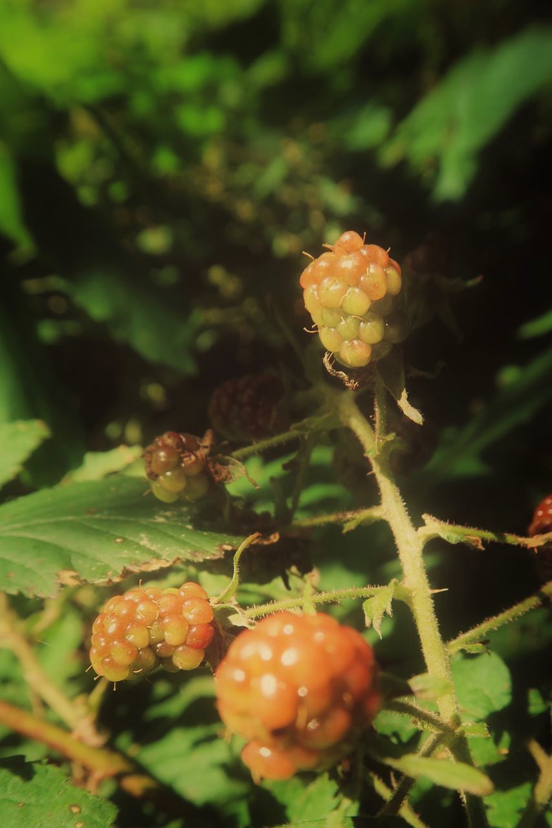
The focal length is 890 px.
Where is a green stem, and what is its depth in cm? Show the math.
Pixel: (404, 550)
Edge pixels: (352, 394), (454, 719)
Apparent size = √((454 - 352)² + (719 - 394)²) = 341 px
True size ≈ 4.5 cm
Distance from the camera = focal length · true size / apparent size = 890 · 4.5 / 341 = 11.7 cm
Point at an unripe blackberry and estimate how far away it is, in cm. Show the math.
Pixel: (296, 692)
Edge pixels: (250, 768), (339, 624)
Apparent size = √((339 - 250)² + (768 - 624)²) = 169 px
True size ≈ 1.7 cm
Distance from the camera = focal length · true size / apparent size = 890 · 1.7 / 169 = 9.0 cm
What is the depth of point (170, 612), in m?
0.113
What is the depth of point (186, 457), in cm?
13.3
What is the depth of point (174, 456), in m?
0.131
